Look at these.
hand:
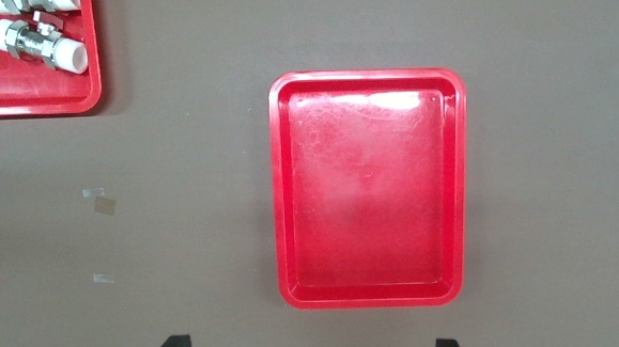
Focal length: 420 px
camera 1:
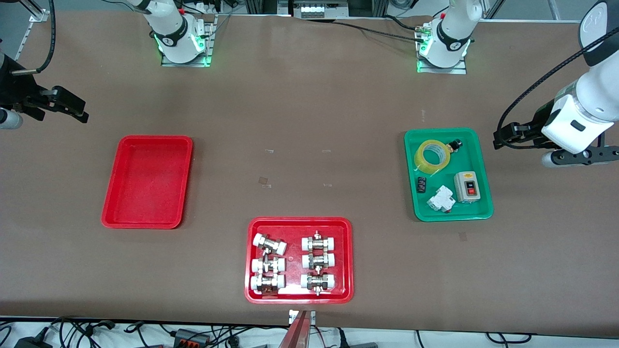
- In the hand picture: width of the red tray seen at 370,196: 0.266 m
